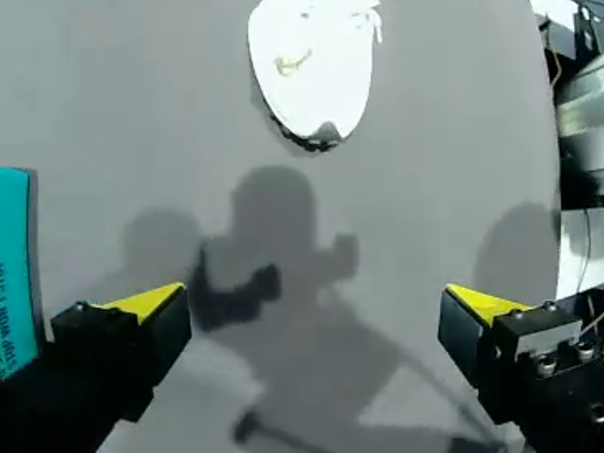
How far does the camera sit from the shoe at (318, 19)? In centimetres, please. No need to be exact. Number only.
23
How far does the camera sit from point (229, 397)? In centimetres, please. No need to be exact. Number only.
31
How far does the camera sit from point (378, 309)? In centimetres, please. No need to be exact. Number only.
33
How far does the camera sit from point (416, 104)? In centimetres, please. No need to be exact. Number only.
33
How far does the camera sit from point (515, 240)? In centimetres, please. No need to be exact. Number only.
36
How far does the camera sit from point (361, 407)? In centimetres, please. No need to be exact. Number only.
34
